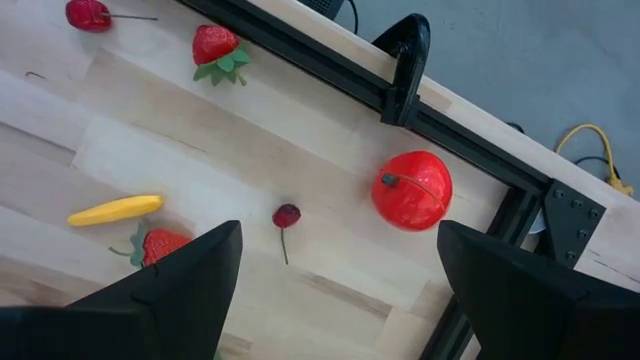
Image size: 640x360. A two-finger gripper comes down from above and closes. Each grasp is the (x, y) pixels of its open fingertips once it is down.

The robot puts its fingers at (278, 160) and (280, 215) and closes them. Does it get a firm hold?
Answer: No

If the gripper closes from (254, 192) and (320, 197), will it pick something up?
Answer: No

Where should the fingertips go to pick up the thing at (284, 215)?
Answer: [[271, 194], [299, 231]]

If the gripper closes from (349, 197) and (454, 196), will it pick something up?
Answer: Yes

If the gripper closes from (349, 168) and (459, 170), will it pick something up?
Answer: Yes

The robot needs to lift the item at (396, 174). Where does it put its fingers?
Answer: [[384, 235], [425, 137]]

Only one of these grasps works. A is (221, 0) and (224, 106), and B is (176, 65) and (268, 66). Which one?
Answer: B

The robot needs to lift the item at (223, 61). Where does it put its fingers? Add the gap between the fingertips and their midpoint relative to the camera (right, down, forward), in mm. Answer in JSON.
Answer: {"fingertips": [[180, 83], [255, 40]], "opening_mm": 60, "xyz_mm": [-70, -82, 230]}

